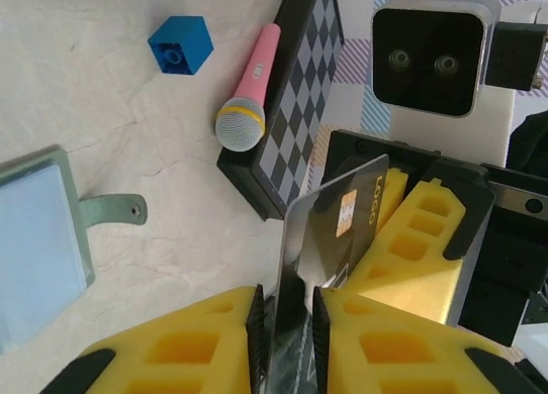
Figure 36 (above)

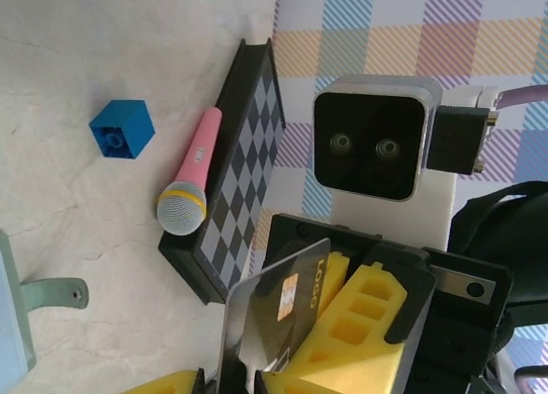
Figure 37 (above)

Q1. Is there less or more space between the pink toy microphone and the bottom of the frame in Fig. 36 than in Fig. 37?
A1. more

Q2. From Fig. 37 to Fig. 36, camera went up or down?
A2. down

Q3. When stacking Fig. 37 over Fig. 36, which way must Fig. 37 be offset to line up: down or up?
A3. up

